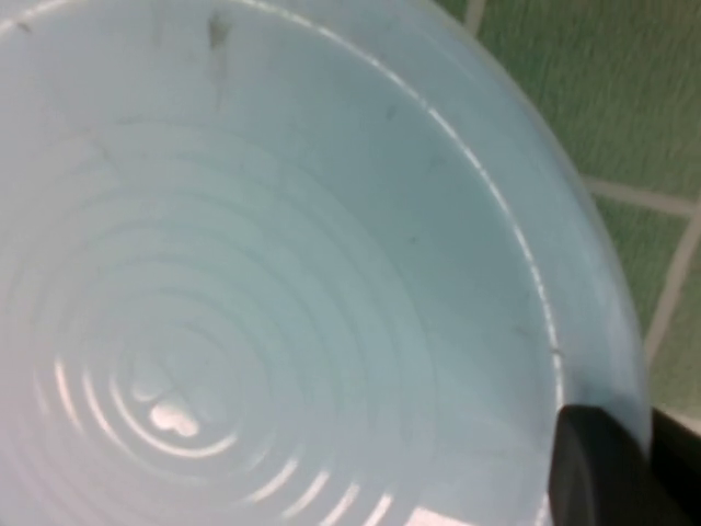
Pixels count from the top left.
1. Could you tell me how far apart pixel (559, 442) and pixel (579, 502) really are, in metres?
Approx. 0.018 m.
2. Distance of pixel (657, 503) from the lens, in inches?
Approx. 3.2 in.
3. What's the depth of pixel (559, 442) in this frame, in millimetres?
Approx. 112 mm.
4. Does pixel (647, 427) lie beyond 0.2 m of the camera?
No.
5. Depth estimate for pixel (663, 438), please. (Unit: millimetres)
Approx. 99 mm.
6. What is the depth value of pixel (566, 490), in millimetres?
Approx. 104 mm.
